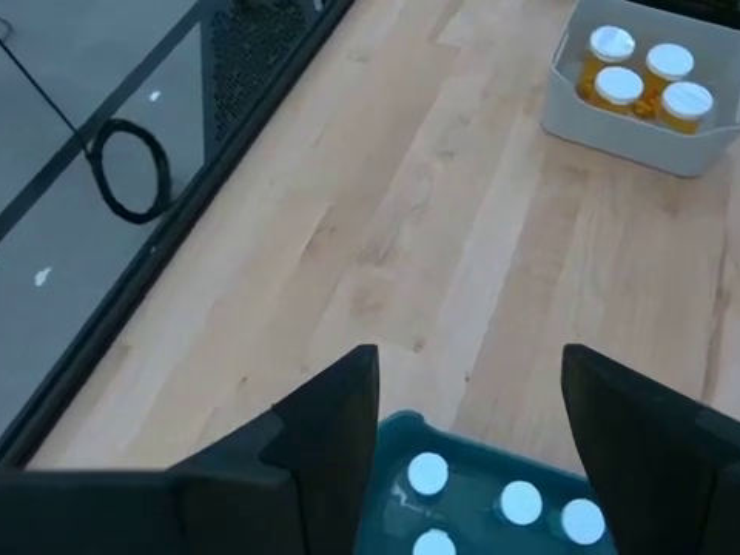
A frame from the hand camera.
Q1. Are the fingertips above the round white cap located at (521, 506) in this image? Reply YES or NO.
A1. YES

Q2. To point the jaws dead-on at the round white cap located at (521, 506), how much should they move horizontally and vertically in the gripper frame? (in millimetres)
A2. Right 50 millimetres / down 190 millimetres

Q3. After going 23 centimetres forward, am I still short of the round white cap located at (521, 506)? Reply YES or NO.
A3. NO

